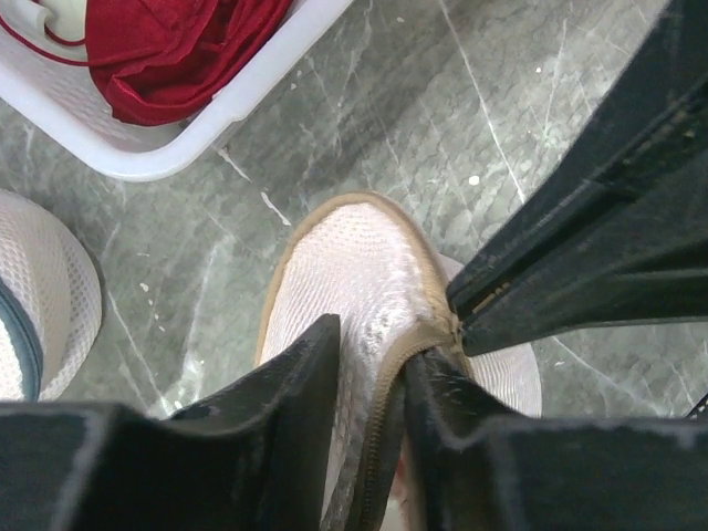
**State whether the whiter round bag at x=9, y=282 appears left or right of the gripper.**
left

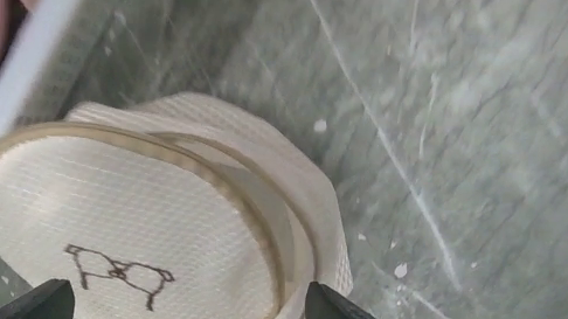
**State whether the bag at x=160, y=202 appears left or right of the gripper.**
left

